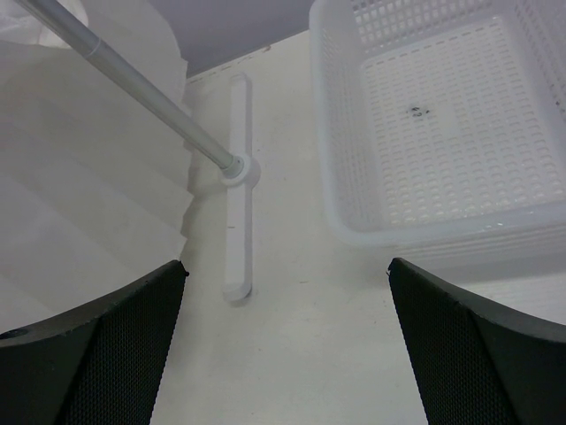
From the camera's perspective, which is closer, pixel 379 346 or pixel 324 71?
pixel 379 346

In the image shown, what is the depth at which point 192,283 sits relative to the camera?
0.478 metres

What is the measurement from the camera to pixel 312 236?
432 mm

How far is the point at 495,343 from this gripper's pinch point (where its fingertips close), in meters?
0.089

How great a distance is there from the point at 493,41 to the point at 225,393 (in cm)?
53.2

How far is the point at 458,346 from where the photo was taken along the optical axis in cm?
9.0

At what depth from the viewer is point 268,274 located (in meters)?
0.437

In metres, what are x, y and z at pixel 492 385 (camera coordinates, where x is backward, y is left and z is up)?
(-0.075, -0.044, -0.037)

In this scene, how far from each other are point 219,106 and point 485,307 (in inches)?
22.50

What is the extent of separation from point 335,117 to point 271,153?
6.13 inches

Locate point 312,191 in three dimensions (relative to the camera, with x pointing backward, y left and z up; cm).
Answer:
(-45.6, -2.9, 3.4)

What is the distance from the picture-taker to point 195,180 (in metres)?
0.551

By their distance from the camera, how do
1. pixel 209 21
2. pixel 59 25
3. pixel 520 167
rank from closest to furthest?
pixel 59 25, pixel 520 167, pixel 209 21

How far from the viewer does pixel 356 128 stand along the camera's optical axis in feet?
1.379

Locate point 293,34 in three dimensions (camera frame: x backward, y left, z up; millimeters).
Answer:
(-611, -5, 325)

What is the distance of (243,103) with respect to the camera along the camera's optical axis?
21.61 inches

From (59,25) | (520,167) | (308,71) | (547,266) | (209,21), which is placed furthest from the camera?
(209,21)

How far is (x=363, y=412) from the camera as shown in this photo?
338 mm

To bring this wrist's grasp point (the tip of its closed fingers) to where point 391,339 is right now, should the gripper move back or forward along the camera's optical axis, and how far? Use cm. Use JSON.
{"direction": "forward", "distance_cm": 20.4}

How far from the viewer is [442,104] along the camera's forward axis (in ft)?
1.382

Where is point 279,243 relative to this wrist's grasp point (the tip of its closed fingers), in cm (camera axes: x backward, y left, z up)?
(-29.8, 1.3, -1.4)

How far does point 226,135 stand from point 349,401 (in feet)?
1.355

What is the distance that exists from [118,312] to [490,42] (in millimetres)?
508

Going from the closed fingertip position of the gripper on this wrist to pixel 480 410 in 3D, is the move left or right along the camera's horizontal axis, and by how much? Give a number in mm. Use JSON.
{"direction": "right", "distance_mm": 46}

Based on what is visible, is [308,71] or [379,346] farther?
[308,71]

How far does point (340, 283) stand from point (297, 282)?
0.172ft

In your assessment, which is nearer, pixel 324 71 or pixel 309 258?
pixel 324 71
